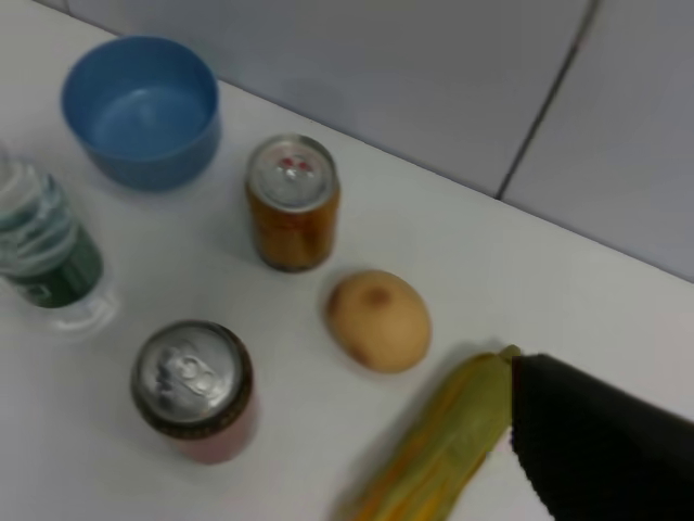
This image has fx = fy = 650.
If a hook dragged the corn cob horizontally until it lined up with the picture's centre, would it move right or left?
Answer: left
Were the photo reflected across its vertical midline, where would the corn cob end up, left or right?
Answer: left
